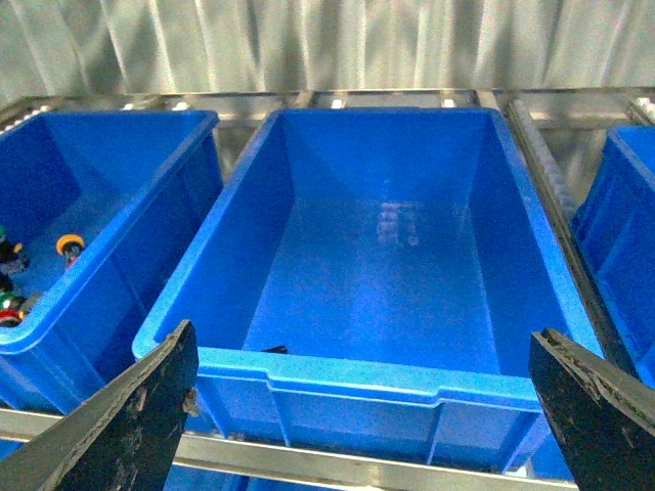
whether the spot at pixel <153, 314> is farther from the viewer than the spot at pixel <553, 169>
no
Can you tell how far the spot at pixel <83, 306> is from the camera?
approximately 40.4 cm
How far is the spot at pixel <337, 325> from me, looking through this camera?
approximately 54.9 cm
Distance from the spot at pixel <337, 325> to the spot at pixel <637, 318>?
approximately 35.5 cm
depth from camera for the spot at pixel <637, 318>
approximately 46.5 cm
How much further from the camera does the spot at pixel <296, 438> appear to be than the spot at pixel <583, 373>?
approximately 31.6 cm
how far away is the spot at pixel <153, 314> from the spot at pixel <553, 169>
approximately 70.1 cm
